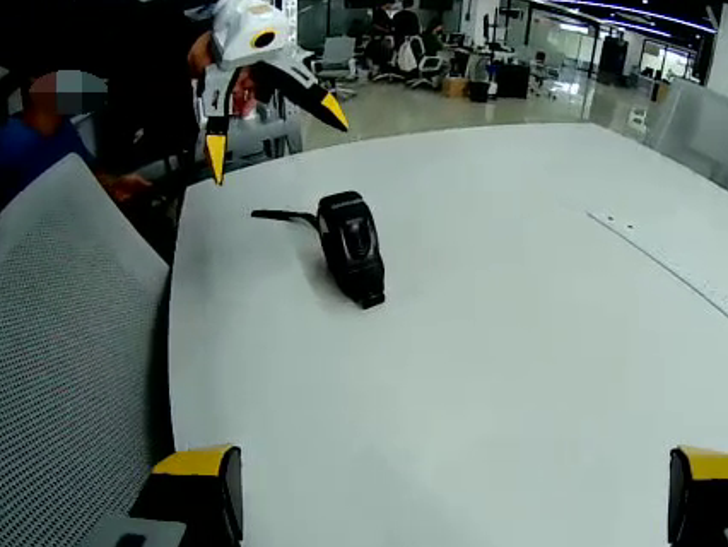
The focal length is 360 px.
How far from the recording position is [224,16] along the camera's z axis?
28.5 centimetres

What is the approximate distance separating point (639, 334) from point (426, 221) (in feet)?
0.963

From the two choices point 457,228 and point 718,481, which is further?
point 457,228

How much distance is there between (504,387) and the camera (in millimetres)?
260

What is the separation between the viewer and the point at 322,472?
22.2 cm

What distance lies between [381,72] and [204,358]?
5612 mm

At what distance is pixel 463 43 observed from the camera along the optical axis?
15.246 feet

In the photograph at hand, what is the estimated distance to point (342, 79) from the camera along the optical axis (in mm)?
4918

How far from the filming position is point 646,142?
2.805 feet

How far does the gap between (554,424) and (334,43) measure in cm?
527.1

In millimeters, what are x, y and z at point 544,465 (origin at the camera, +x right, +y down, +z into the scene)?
(118, 135, 203)

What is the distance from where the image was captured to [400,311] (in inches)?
13.31

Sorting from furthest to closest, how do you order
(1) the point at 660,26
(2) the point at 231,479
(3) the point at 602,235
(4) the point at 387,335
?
(1) the point at 660,26 > (3) the point at 602,235 > (4) the point at 387,335 > (2) the point at 231,479

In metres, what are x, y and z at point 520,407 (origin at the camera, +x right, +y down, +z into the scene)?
(0.115, 0.103, 0.244)

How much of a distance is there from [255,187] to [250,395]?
413mm

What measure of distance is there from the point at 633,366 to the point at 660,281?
0.166 m

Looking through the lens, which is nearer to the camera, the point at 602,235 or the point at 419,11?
the point at 602,235

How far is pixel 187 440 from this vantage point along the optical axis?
24.5 cm

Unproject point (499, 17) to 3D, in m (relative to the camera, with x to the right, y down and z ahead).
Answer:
(1.986, -4.330, 4.662)

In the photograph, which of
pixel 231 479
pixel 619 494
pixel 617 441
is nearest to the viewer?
pixel 231 479

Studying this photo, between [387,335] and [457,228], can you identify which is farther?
[457,228]

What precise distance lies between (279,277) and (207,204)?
10.62 inches

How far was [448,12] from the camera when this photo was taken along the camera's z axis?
500.1 centimetres
